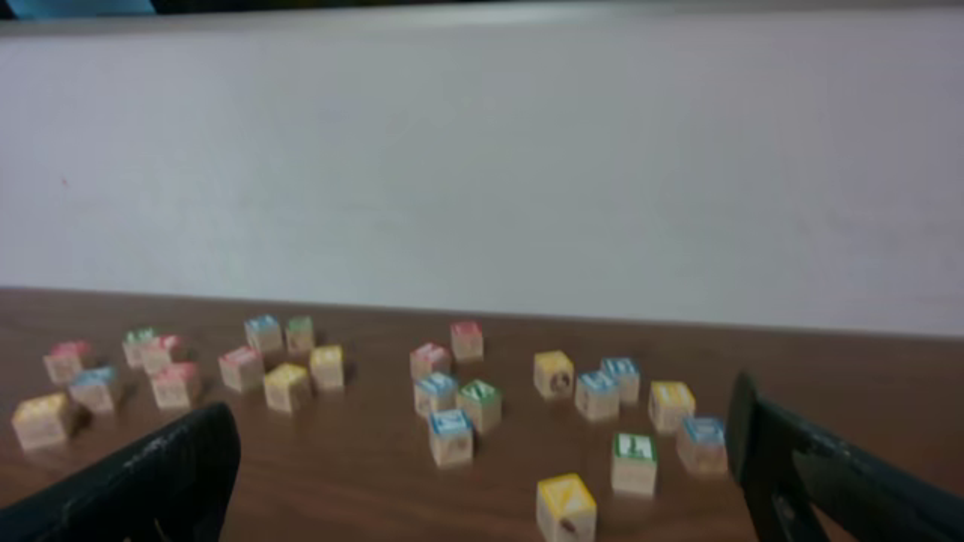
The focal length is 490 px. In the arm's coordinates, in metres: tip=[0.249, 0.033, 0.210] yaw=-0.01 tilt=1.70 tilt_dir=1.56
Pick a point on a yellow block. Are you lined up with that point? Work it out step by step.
Yellow block: pixel (564, 491)
Spot straight below the gripper: below the image
Gap right in the image: about 0.049 m
Gap up in the image: about 0.182 m
Image right, in the arm's axes = (cos(yaw), sin(yaw)) = (cos(-0.01), sin(-0.01)) = (1.000, -0.010)
Image up, in the arm's axes = (-sin(yaw), cos(yaw)) = (0.010, 1.000)
Move = gap right * image right + gap up * image up = 0.049 * (1.000, -0.010) + 0.182 * (0.010, 1.000) = (0.051, 0.182) m
Goal = tip + move = (0.249, 0.033) + (0.051, 0.182) = (0.300, 0.215) m
Distance to move = sqrt(0.051^2 + 0.182^2) = 0.189 m
Lined up (within 0.02 m)? 0.189 >= 0.02, so no
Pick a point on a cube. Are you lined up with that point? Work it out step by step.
Cube: pixel (449, 423)
Spot straight below the gripper: below the image
Gap right in the image: about -0.031 m
Gap up in the image: about 0.253 m
Image right, in the arm's axes = (cos(yaw), sin(yaw)) = (cos(-0.01), sin(-0.01)) = (1.000, -0.010)
Image up, in the arm's axes = (-sin(yaw), cos(yaw)) = (0.010, 1.000)
Move = gap right * image right + gap up * image up = -0.031 * (1.000, -0.010) + 0.253 * (0.010, 1.000) = (-0.028, 0.253) m
Goal = tip + move = (0.249, 0.033) + (-0.028, 0.253) = (0.221, 0.286) m
Distance to move = sqrt((-0.028)^2 + 0.253^2) = 0.255 m
Lined up (within 0.02 m)? 0.255 >= 0.02, so no
